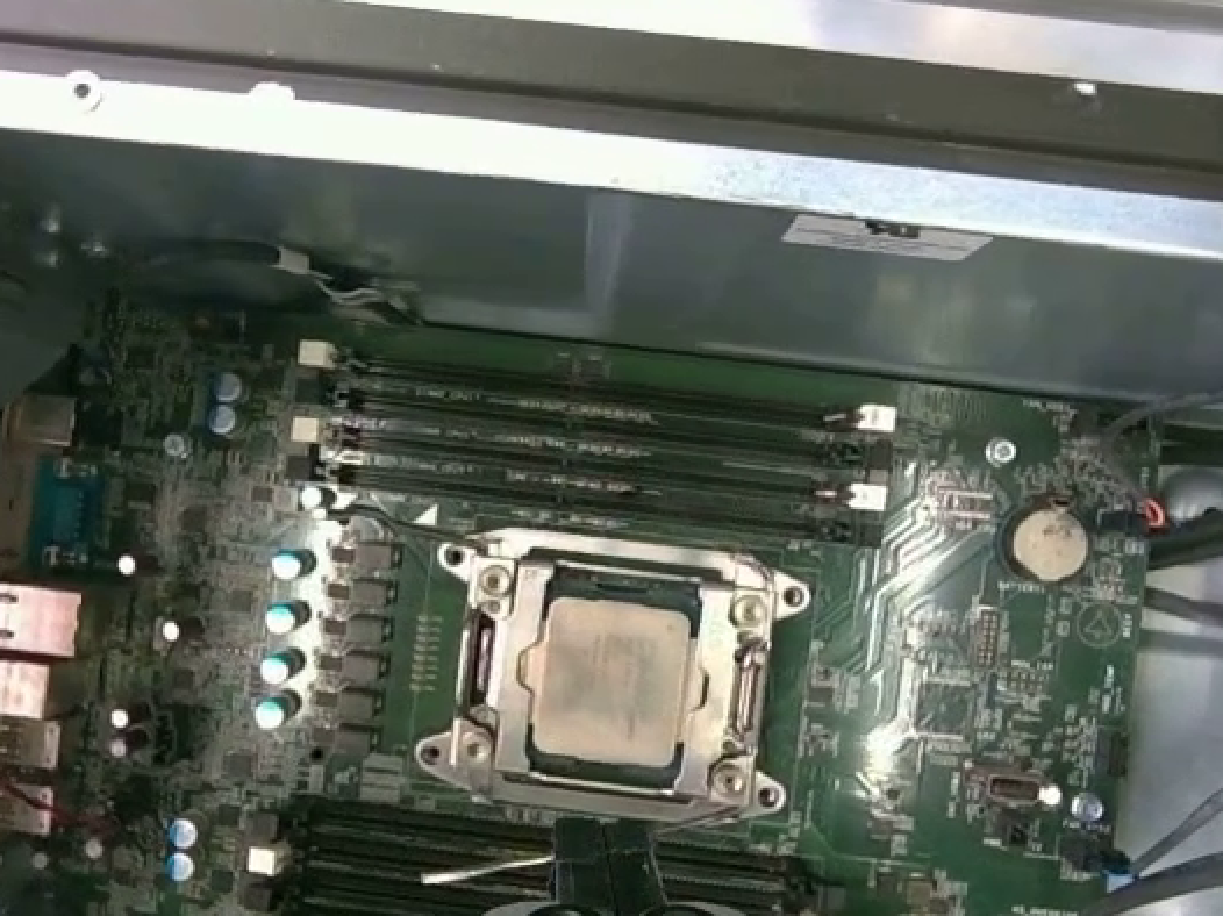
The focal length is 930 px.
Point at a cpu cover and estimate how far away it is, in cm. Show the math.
Position in the image: (752, 675)
Edge pixels: (458, 659), (762, 695)
Size in pixels = √((762 - 458)² + (695 - 659)²) = 306 px
Real size ≈ 8.3 cm
Depth = focal length · real size / size in pixels = 930 · 8.3 / 306 = 25.2 cm
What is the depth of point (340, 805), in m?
0.254
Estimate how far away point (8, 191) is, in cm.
17.4
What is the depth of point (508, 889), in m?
0.248
